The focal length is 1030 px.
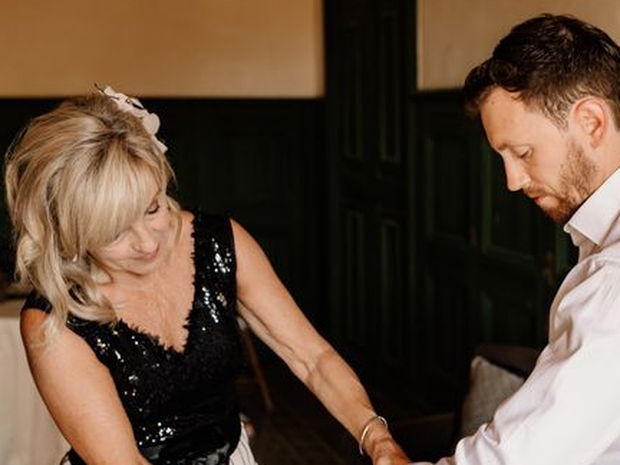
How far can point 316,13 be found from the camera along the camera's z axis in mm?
7456

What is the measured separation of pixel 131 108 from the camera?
80.1 inches

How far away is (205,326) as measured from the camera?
7.01 feet

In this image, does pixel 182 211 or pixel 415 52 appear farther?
pixel 415 52

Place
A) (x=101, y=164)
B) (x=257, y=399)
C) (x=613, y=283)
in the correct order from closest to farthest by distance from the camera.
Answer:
1. (x=613, y=283)
2. (x=101, y=164)
3. (x=257, y=399)

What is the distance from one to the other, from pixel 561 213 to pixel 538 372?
326 mm

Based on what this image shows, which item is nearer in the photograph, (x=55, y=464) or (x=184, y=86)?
(x=55, y=464)

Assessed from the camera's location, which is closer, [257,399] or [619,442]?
[619,442]

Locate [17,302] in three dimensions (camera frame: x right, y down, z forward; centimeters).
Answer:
(-160, 38, 566)

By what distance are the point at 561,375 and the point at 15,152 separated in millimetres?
1075

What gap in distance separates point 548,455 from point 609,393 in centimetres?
14

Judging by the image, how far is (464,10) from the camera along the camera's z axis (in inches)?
195

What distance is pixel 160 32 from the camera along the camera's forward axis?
7214 millimetres

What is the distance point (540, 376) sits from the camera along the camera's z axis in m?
1.55

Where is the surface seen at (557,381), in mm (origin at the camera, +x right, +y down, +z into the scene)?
(369, 221, 1518)

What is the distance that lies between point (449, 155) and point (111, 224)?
11.6 ft

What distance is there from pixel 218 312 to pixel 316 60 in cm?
554

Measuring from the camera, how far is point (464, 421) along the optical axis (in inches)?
136

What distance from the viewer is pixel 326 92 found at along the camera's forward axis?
287 inches

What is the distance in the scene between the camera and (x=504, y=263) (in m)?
4.66

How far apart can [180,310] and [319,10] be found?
5561mm

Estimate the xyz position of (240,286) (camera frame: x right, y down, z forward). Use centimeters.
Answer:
(-15, 12, 227)

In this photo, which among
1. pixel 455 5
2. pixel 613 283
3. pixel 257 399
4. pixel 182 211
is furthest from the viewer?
pixel 257 399
